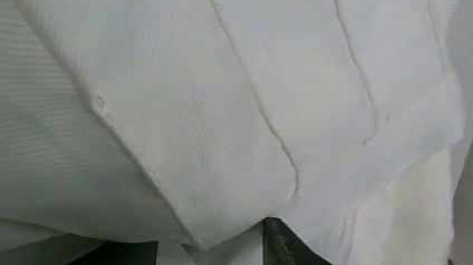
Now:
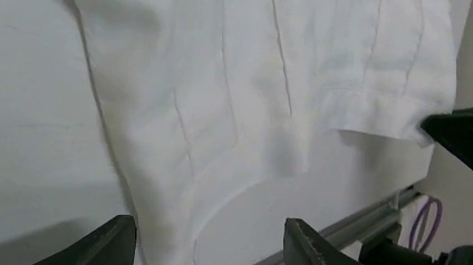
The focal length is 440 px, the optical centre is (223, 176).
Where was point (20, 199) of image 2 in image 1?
out of view
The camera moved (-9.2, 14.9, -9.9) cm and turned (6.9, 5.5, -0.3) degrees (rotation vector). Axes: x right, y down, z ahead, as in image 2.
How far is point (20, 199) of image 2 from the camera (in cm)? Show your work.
Match in image 1: out of view, so can't triangulate
Depth by eye ≈ 13.4 cm
